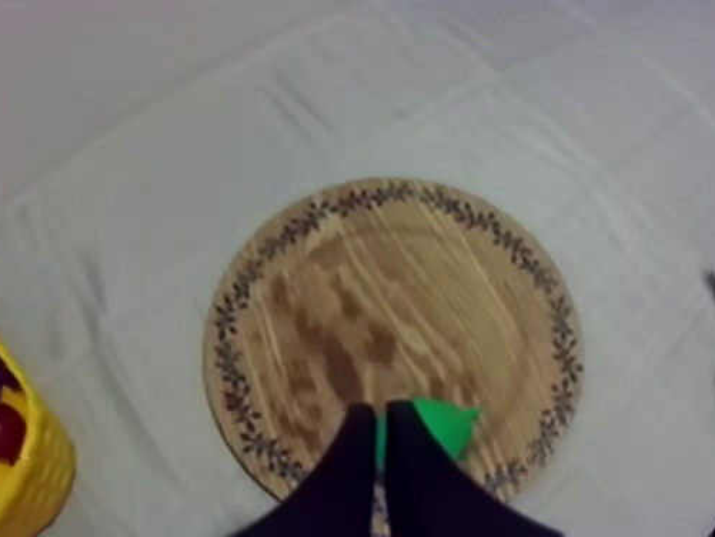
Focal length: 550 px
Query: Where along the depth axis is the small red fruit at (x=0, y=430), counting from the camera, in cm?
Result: ~39.6 cm
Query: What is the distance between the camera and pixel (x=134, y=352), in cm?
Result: ~47.9 cm
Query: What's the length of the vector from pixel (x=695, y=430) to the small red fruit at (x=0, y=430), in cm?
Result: ~63.1 cm
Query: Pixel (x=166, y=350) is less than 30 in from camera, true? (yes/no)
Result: yes
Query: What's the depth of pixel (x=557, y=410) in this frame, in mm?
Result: ~439 mm
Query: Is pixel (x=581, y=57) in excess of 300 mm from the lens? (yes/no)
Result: yes
